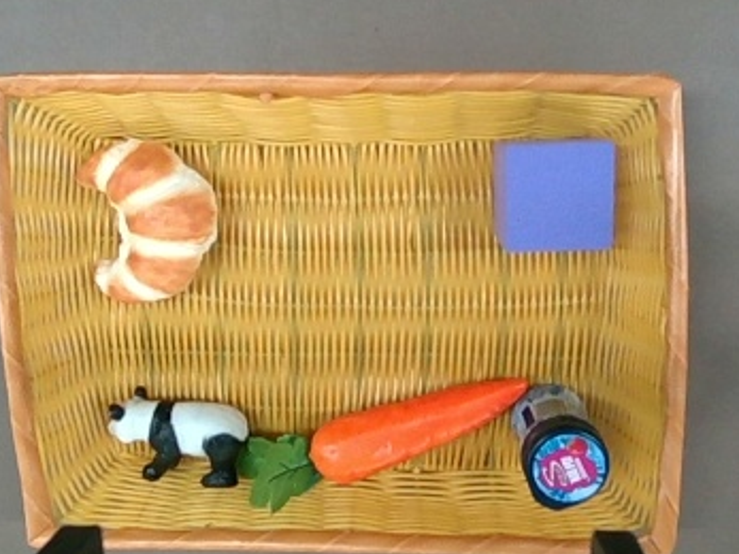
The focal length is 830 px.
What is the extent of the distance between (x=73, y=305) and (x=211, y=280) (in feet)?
0.291

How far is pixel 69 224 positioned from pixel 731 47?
16.93 inches

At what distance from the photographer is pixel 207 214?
494 mm

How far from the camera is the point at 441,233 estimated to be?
1.723 ft

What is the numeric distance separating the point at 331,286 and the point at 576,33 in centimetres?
22.2

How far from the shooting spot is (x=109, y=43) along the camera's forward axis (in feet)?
1.726

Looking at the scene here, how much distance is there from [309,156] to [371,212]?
52 mm

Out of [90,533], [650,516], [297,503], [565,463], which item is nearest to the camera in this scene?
[90,533]

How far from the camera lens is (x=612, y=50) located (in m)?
0.509

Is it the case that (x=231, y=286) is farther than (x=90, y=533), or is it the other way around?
(x=231, y=286)

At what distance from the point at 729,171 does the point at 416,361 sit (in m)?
0.234

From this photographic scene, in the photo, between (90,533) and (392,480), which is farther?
(392,480)

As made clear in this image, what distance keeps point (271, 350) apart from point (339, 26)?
8.32 inches

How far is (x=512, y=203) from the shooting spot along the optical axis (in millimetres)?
457

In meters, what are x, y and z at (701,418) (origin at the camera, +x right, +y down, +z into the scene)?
(0.222, 0.094, 0.543)

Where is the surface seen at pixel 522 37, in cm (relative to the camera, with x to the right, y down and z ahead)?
(9.6, -15.0, 51.1)

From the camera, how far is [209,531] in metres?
0.505

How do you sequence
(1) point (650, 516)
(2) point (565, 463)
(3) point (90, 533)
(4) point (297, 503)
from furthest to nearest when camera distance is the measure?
(4) point (297, 503)
(1) point (650, 516)
(2) point (565, 463)
(3) point (90, 533)

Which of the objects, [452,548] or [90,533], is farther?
[452,548]

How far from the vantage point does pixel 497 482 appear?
535 millimetres

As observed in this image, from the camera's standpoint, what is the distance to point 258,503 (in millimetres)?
506

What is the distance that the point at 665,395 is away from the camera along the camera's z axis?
1.541 feet

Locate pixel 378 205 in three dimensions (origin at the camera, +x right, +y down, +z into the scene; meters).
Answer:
(0.006, -0.045, 0.525)
